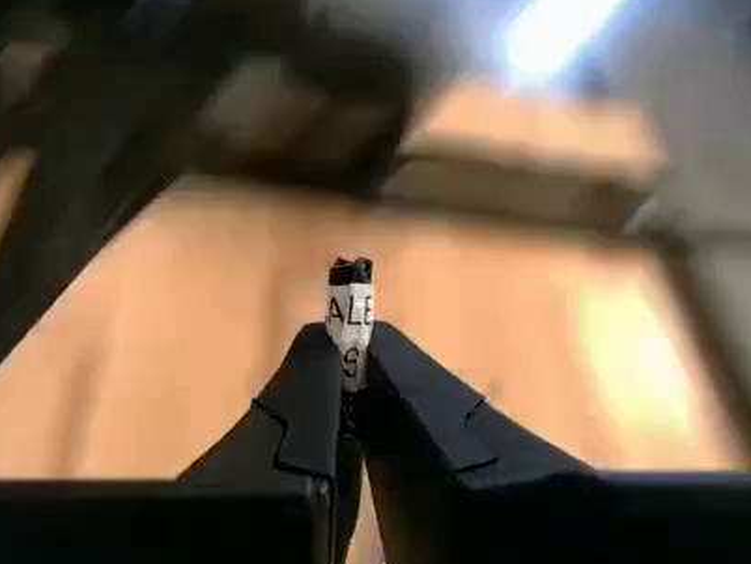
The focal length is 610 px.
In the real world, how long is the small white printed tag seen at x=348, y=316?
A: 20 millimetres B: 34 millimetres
A
